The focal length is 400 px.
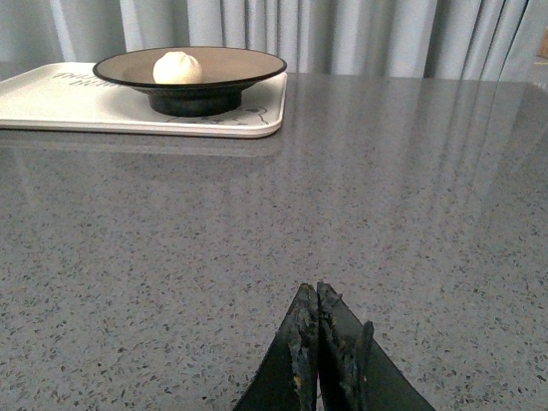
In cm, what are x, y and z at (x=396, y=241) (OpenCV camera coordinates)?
(7.9, 2.3, 25.6)

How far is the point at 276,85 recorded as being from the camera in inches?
22.43

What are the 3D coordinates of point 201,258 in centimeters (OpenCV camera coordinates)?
(-4.3, 3.2, 23.6)

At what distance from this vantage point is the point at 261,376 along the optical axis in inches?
2.67

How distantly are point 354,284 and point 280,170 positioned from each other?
150 millimetres

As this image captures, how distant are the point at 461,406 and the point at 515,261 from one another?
4.68 inches

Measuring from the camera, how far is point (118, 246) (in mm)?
244

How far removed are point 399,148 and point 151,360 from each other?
0.31 m

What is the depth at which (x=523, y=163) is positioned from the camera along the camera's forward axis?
0.37m

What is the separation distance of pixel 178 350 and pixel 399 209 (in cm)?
18.7

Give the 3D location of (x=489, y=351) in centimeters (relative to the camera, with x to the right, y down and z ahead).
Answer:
(10.0, 6.8, 18.2)

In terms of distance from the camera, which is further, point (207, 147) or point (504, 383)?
point (207, 147)

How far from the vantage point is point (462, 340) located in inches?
7.38

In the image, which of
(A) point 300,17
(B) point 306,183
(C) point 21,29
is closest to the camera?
(B) point 306,183

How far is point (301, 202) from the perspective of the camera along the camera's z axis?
0.30 meters

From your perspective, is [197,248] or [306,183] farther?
[306,183]

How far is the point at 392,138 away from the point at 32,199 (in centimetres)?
33.7

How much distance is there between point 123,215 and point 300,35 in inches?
19.63

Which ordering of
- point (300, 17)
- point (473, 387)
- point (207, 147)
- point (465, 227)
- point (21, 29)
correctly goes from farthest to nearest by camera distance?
1. point (21, 29)
2. point (300, 17)
3. point (207, 147)
4. point (465, 227)
5. point (473, 387)

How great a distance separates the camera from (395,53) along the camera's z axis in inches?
26.72

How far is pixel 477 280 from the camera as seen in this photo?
0.739 ft

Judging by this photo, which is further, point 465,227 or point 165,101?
point 165,101

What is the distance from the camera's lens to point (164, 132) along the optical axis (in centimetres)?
40.4
